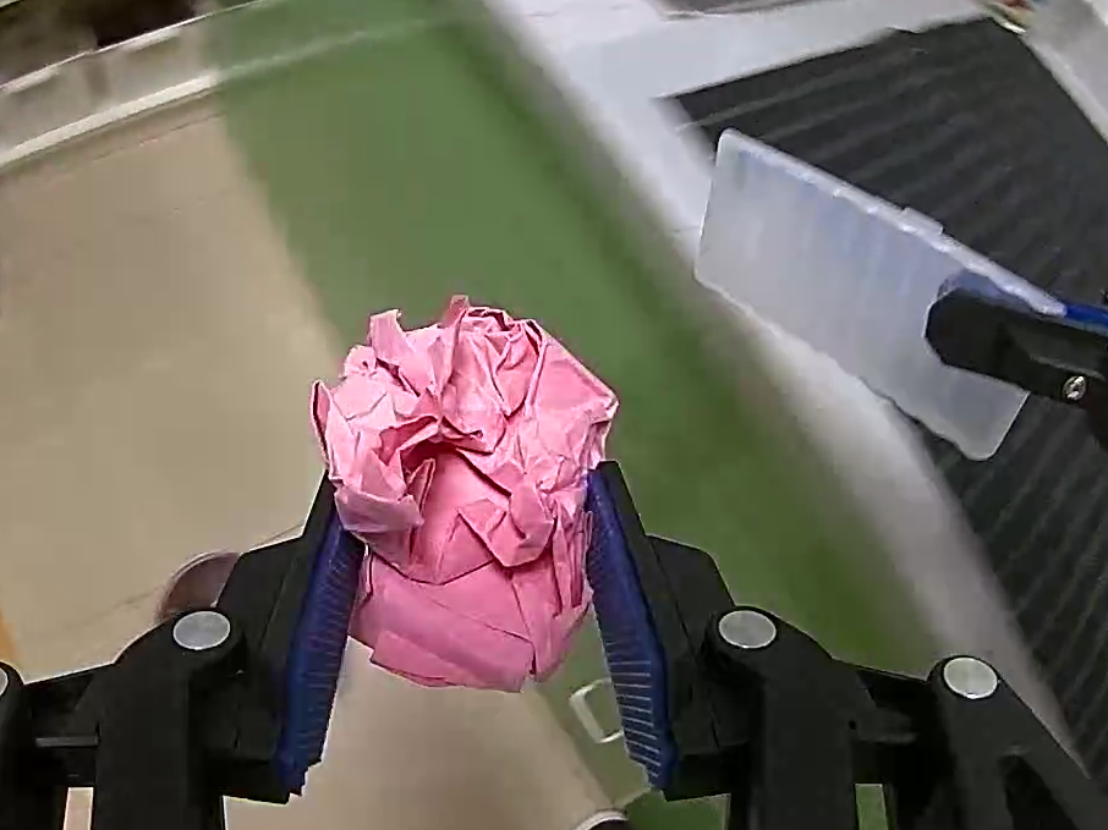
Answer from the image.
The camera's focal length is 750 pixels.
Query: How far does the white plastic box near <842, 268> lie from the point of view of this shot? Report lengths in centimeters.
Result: Its depth is about 17.6 centimeters.
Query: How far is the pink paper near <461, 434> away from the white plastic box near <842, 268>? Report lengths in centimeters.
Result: Straight line: 12.1 centimeters.
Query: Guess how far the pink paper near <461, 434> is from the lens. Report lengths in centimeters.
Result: The depth is 10.9 centimeters.
